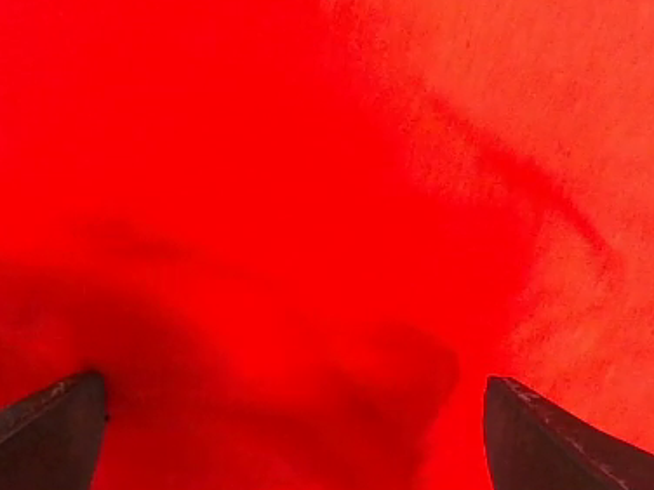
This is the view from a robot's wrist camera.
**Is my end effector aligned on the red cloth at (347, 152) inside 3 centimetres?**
No.

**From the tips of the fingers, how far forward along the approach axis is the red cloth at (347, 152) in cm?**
Around 3.1 centimetres to go.

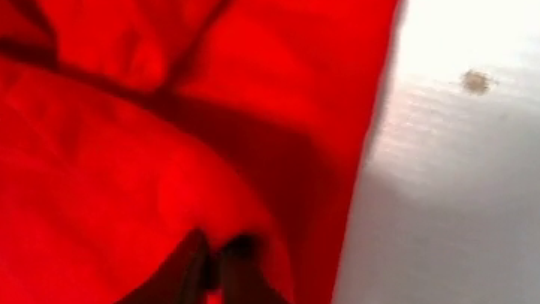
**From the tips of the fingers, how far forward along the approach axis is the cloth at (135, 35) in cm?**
Around 6.6 centimetres to go.

